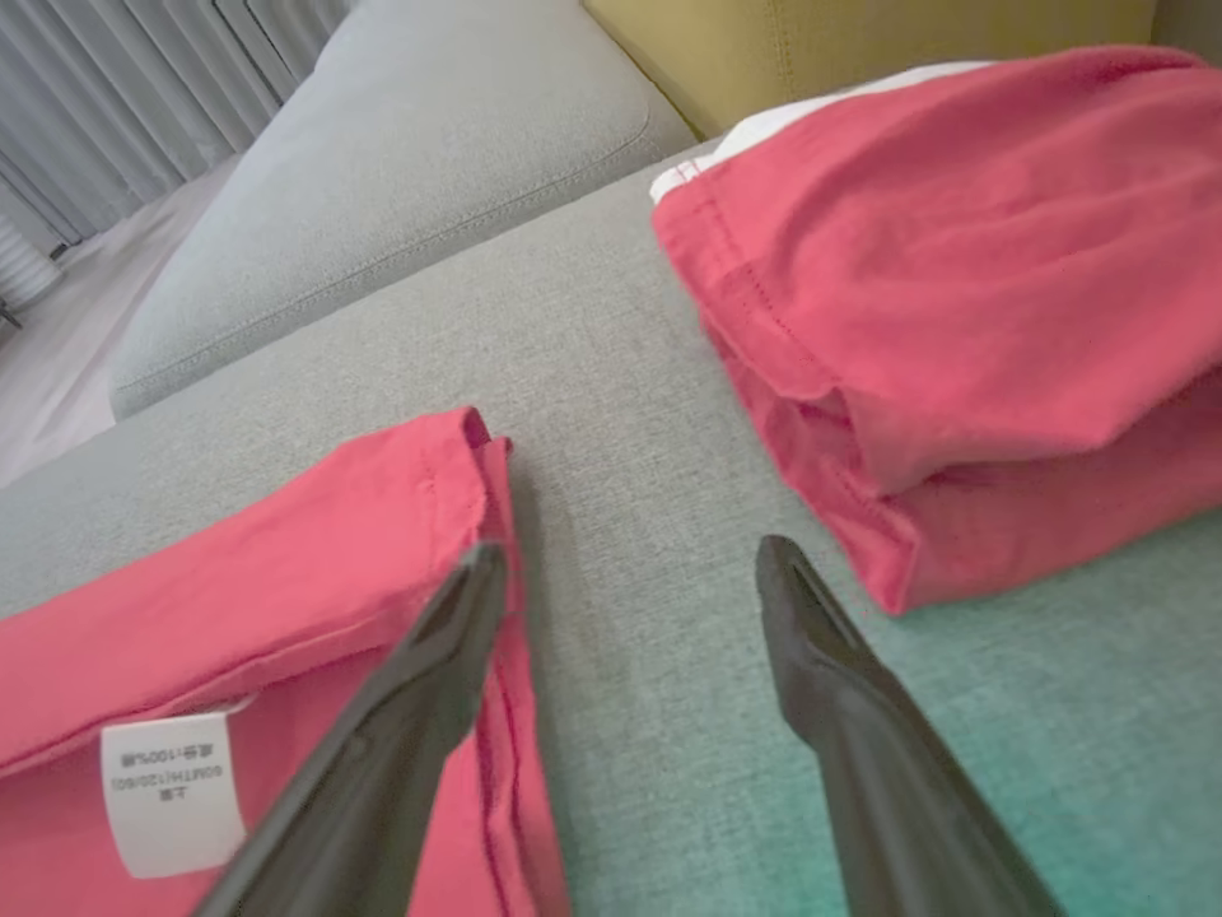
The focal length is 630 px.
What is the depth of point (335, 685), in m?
0.151
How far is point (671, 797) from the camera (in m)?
0.118
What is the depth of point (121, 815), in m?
0.123
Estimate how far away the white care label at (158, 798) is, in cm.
12.6
